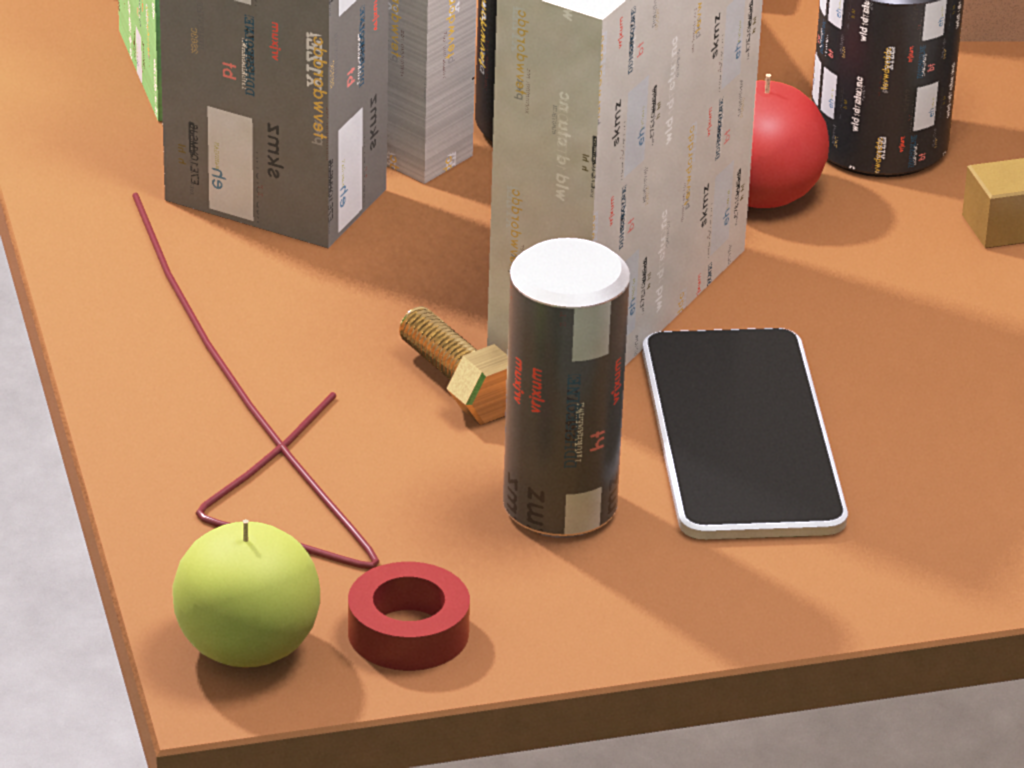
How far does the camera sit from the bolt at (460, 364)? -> 1.90 metres
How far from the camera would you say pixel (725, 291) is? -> 2.01 metres
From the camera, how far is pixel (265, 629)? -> 1.72 metres
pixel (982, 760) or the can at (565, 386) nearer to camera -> The can at (565, 386)
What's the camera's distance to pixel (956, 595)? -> 1.81 metres
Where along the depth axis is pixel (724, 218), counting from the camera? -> 2.00 metres
